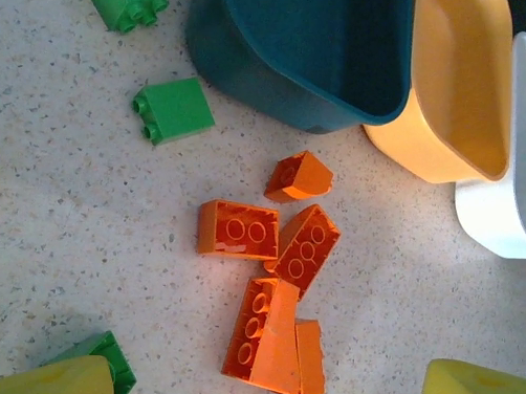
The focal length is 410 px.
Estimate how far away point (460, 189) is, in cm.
42.9
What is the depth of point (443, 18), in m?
0.46
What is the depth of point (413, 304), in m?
0.38
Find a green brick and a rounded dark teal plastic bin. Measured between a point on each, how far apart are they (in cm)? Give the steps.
Green brick: pixel (173, 109), depth ~ 24.0 cm
Rounded dark teal plastic bin: pixel (308, 50), depth ~ 33.0 cm
Offset in the image plane ~ 11.7 cm
Depth offset = 33.0 - 24.0 = 9.0 cm
Total distance = sqrt(offset in the image plane**2 + depth offset**2) = sqrt(11.7**2 + 9.0**2) = 14.8 cm
